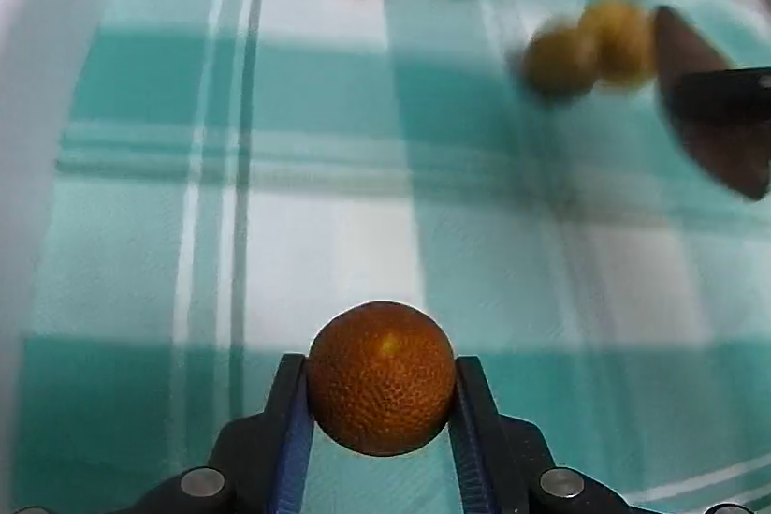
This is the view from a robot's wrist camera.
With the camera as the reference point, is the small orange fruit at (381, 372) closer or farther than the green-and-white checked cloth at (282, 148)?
closer
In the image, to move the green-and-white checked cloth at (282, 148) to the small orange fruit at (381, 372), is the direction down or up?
down
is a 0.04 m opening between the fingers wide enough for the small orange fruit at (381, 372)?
yep
